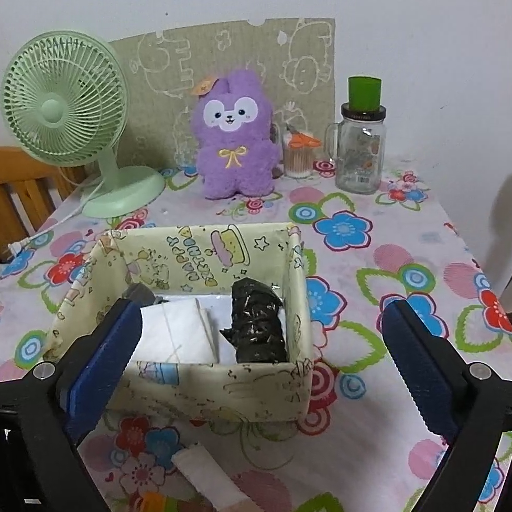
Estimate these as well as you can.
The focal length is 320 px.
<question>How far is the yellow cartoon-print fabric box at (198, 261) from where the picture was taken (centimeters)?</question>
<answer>Looks like 31.5 cm.</answer>
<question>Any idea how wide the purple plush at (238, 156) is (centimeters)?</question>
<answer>Approximately 12.1 cm.</answer>
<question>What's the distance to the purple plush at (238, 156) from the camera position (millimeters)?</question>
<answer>About 503 mm from the camera.</answer>
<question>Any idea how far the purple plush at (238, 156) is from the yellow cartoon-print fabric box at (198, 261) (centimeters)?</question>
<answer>Somewhere around 23.4 cm.</answer>
